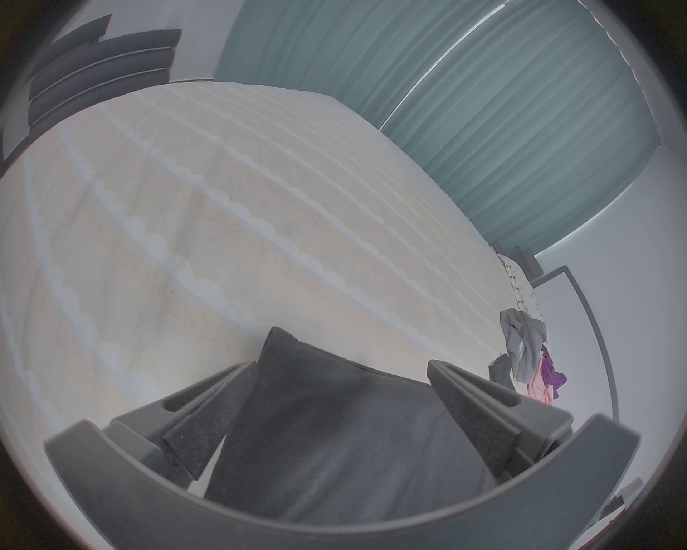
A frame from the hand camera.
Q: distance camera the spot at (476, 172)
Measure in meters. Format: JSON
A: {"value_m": 0.984}
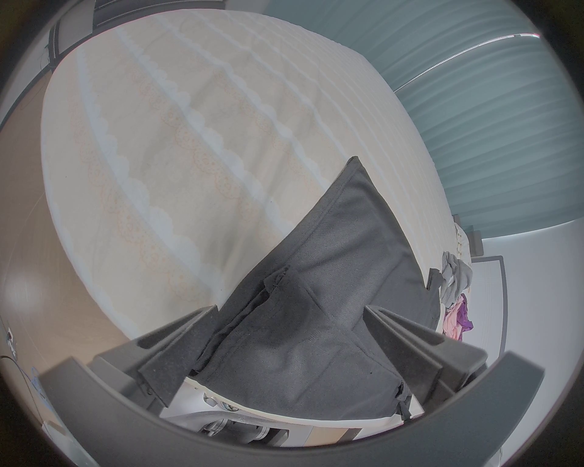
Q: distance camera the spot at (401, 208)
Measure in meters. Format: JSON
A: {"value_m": 0.294}
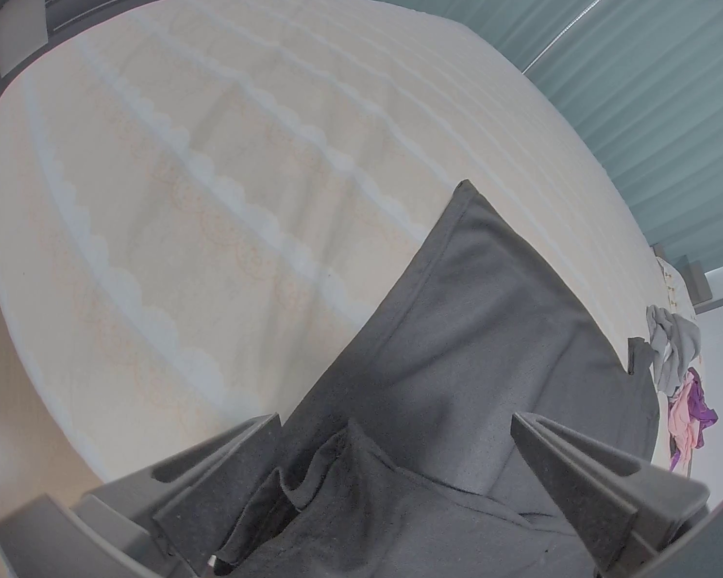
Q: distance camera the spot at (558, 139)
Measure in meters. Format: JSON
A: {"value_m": 0.478}
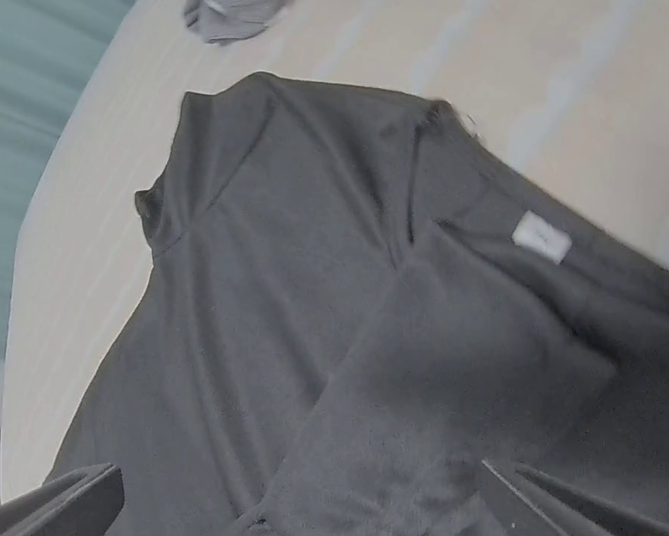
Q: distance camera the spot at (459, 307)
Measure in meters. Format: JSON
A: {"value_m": 0.156}
